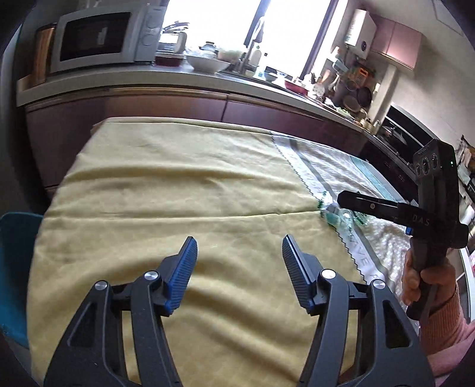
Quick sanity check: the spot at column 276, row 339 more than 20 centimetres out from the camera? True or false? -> False.
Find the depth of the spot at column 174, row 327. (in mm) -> 102 millimetres.
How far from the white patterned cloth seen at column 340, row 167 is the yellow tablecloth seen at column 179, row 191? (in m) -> 0.441 metres.
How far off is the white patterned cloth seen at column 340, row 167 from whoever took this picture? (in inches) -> 17.9 inches.
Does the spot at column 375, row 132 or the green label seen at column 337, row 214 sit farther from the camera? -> The spot at column 375, row 132.
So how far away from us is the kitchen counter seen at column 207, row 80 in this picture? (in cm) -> 50.2 centimetres.
